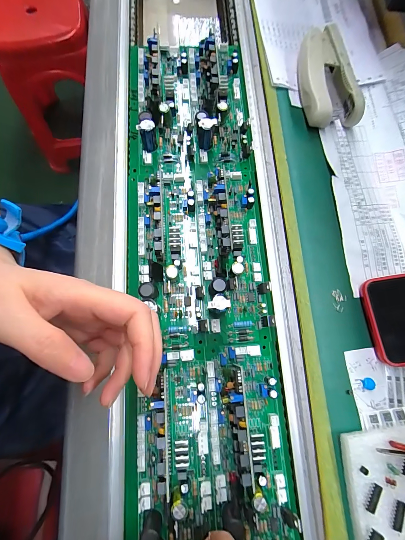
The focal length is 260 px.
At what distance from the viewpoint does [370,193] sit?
276 millimetres

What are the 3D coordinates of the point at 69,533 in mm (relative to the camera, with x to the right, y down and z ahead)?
(-100, 197, 198)

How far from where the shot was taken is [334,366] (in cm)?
23.0

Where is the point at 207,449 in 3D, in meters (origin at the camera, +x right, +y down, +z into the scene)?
(0.004, 0.148, 0.219)

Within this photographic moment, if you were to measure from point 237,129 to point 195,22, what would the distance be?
12.64 inches

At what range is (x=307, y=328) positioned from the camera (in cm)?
22.8

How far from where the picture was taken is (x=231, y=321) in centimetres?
24.8

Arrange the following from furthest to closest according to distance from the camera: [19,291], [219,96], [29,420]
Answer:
[29,420], [219,96], [19,291]

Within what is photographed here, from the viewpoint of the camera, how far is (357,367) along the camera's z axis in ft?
0.763

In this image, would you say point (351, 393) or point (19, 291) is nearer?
point (19, 291)

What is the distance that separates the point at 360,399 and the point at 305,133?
0.270 m

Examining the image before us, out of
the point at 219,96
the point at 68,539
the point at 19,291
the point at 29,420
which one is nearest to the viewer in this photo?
the point at 19,291

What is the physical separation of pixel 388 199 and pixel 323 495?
27.4 centimetres

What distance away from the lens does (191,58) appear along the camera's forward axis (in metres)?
0.314

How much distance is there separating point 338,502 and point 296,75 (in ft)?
1.346

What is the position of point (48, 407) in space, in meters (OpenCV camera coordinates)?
(-0.193, 0.172, 0.332)

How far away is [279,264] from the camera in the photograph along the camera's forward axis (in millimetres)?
253

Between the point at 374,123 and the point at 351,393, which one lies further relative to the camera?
the point at 374,123

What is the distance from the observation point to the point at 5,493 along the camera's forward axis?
423mm

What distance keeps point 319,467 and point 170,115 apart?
0.358m

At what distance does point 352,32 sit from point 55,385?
57.2 cm

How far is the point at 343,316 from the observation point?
24.3 centimetres

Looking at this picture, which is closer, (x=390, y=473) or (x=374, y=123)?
(x=390, y=473)
